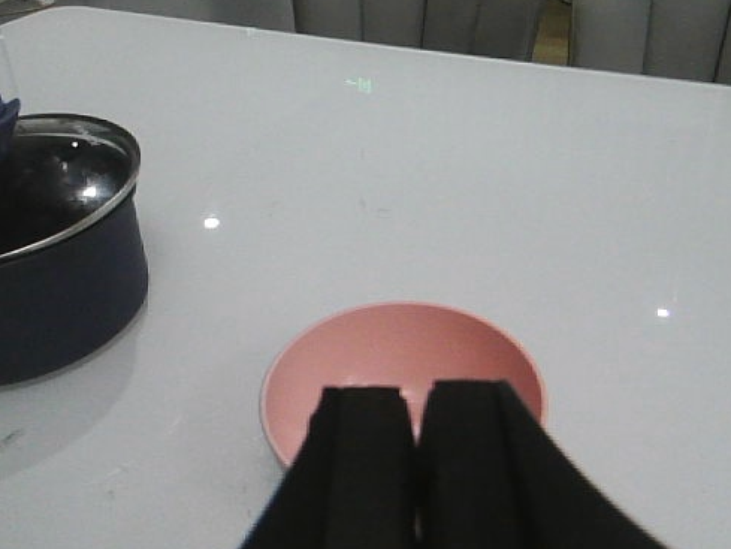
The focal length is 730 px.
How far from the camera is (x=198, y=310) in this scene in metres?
0.500

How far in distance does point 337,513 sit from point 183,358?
1.294 feet

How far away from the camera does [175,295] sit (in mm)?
514

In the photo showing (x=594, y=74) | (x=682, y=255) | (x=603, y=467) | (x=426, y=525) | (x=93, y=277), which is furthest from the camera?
(x=594, y=74)

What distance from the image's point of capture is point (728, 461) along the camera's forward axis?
1.262 ft

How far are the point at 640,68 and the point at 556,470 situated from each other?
1.251m

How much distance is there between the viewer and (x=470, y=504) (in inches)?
3.35

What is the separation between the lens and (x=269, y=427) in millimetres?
340

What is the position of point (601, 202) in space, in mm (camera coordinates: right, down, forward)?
(197, -60, 604)

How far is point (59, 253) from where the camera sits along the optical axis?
40.9cm

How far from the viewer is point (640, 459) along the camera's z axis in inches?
15.25

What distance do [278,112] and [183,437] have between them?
446 mm

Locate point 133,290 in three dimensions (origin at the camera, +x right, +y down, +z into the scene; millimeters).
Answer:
(-147, 10, 477)

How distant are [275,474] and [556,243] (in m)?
0.287

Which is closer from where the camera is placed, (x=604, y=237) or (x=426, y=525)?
(x=426, y=525)

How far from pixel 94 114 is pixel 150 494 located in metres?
0.517

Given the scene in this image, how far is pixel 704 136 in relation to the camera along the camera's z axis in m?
0.701

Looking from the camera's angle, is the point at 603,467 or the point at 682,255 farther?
the point at 682,255

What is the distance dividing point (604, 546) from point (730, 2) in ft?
4.269

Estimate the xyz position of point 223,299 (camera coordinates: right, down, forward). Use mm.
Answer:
(-97, 17, 508)

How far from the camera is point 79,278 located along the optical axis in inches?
16.82

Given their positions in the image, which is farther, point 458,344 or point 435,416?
point 458,344

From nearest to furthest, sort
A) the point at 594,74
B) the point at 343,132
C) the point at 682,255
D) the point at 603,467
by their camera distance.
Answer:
1. the point at 603,467
2. the point at 682,255
3. the point at 343,132
4. the point at 594,74
